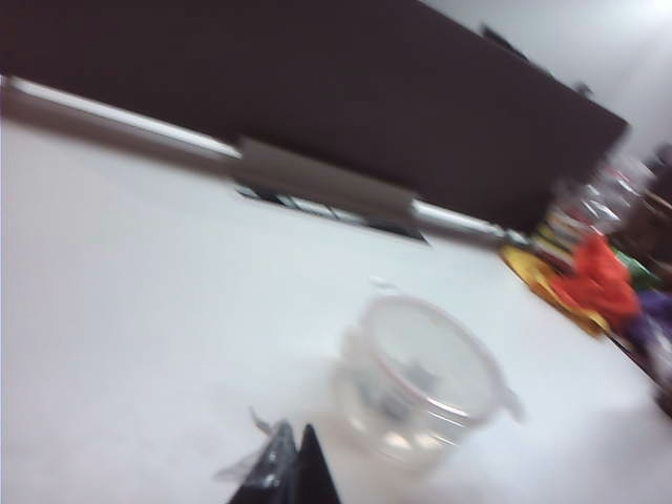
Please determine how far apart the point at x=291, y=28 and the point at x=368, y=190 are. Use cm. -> About 30.7 centimeters apart.
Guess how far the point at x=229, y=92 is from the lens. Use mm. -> The depth is 718 millimeters.
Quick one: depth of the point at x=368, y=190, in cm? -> Looks like 87.7 centimeters.
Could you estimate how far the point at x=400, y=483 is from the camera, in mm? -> Around 412 millimeters.
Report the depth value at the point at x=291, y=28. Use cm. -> Roughly 68.2 centimeters from the viewpoint.
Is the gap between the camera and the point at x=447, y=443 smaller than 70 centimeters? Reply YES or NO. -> YES
